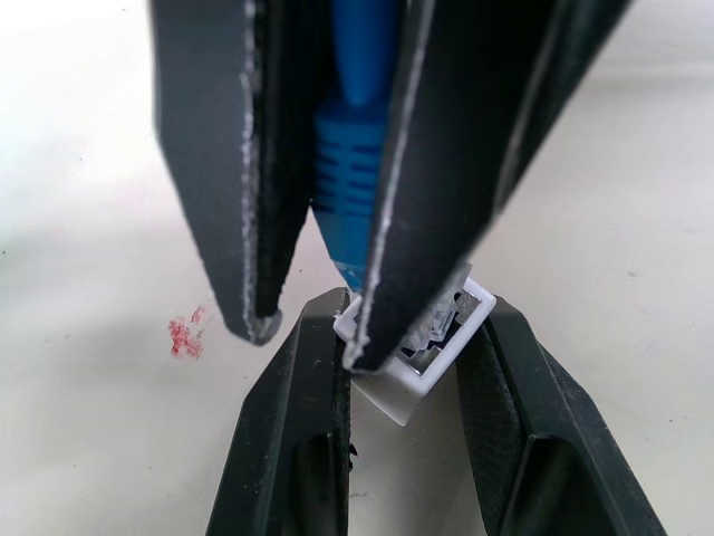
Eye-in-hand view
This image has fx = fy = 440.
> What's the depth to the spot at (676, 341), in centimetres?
Roughly 9.8 centimetres
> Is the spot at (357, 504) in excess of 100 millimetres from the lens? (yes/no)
No
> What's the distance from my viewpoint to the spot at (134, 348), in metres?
Roughly 0.100 metres
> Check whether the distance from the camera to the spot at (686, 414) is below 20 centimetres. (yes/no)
Yes
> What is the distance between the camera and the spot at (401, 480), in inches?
Roughly 3.3 inches
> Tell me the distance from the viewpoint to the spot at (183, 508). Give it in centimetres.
Roughly 8.3 centimetres
